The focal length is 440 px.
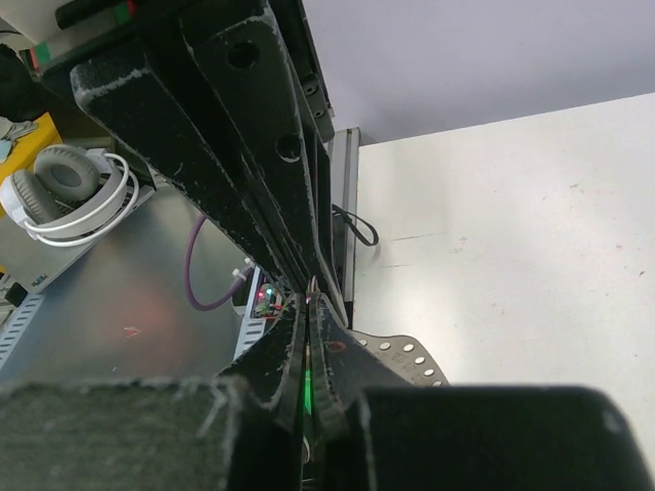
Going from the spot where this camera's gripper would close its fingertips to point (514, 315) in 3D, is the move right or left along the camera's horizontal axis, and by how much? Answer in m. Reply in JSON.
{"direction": "right", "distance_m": 0.180}

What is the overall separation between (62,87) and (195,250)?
20.63 inches

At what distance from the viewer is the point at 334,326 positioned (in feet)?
0.360

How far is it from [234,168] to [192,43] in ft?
0.125

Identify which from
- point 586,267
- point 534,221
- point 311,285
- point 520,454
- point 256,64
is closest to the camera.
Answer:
point 520,454

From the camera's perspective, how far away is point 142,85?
9.9cm

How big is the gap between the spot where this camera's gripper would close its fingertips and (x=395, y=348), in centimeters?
29.2

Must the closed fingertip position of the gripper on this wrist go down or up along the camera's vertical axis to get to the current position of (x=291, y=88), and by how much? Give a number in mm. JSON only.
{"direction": "up", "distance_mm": 60}

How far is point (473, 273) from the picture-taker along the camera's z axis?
0.461 m

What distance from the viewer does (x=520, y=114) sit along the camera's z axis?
689mm

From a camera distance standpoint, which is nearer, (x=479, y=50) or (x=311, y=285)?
(x=311, y=285)

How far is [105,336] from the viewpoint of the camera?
0.539 meters

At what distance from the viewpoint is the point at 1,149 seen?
7.237ft

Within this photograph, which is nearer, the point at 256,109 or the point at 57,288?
the point at 256,109

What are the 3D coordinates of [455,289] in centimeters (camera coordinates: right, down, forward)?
(13.0, 4.5, 45.2)

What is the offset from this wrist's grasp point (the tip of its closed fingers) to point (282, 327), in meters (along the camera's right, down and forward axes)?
(-0.005, 0.001, -0.042)

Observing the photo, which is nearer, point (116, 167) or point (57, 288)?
point (57, 288)

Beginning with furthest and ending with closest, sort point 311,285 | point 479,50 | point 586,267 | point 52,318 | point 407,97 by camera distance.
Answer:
point 407,97
point 479,50
point 52,318
point 586,267
point 311,285

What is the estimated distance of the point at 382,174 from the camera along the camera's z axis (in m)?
0.617

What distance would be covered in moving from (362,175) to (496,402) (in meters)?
0.608

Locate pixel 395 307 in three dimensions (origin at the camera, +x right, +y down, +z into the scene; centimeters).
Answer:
(7.0, 6.4, 45.7)

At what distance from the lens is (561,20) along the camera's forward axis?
1.934ft

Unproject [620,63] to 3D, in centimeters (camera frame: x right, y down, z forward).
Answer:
(40.7, -25.2, 62.4)

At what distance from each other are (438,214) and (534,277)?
13.8cm

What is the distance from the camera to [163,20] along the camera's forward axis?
0.319 feet

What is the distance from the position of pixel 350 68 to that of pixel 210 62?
1.987 ft

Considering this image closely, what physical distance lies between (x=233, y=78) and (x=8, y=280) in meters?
0.720
